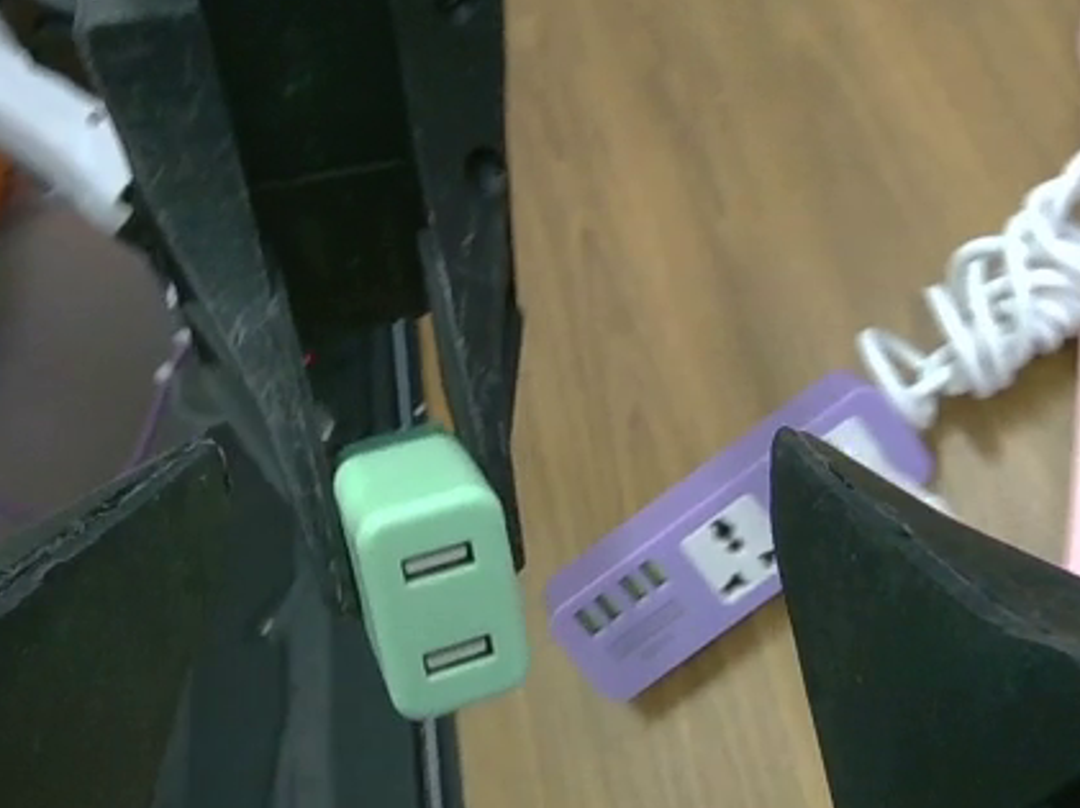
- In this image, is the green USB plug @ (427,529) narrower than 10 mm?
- No.
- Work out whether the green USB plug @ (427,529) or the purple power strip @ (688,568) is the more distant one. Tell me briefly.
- The purple power strip, I'd say.
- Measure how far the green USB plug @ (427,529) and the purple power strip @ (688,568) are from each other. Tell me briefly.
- Somewhere around 237 mm.
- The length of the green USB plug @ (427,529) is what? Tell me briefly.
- 52 mm or so.
